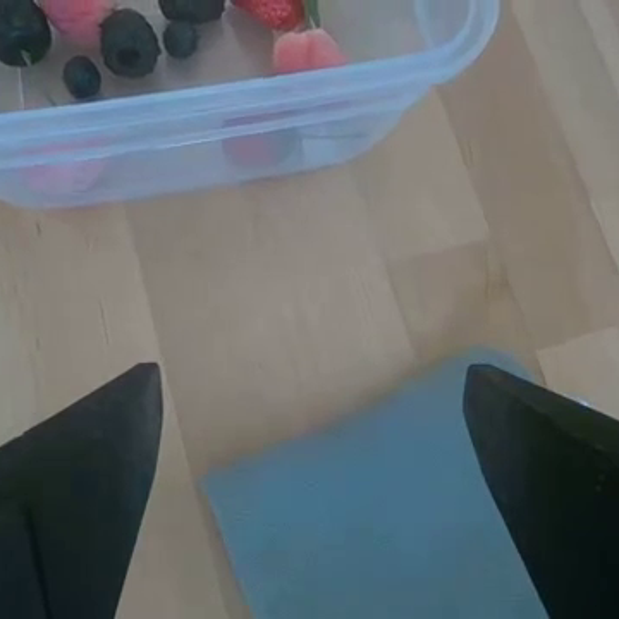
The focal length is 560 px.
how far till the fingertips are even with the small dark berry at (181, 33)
14.7 centimeters ahead.
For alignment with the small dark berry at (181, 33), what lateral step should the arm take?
It comes to 4.3 centimeters to the left.
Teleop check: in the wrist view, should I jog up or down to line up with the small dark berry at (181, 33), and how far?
8.1 centimeters up in the tool frame.
